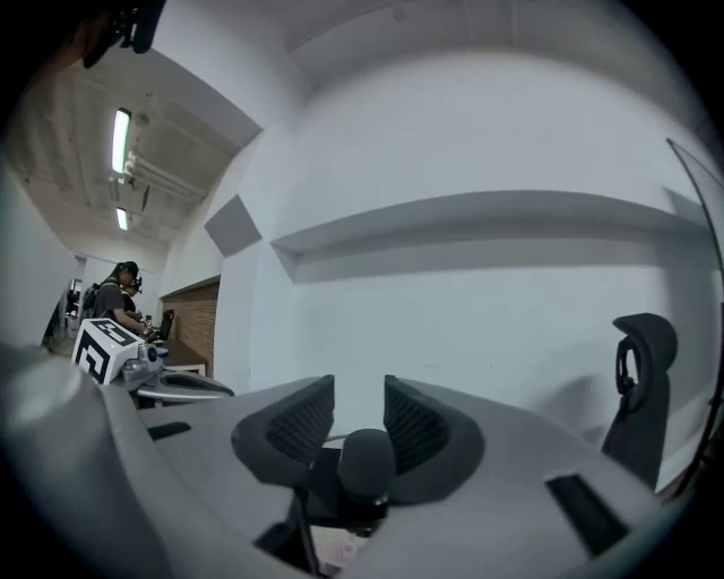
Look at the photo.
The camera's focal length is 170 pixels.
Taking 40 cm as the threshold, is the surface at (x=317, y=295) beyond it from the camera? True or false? True.
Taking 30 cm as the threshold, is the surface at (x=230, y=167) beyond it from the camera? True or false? True.
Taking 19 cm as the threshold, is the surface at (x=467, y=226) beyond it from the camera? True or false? True.
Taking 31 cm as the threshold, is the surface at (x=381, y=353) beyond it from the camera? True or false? True.
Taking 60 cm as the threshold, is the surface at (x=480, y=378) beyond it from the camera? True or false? False.
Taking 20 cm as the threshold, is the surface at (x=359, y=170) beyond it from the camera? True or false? True.
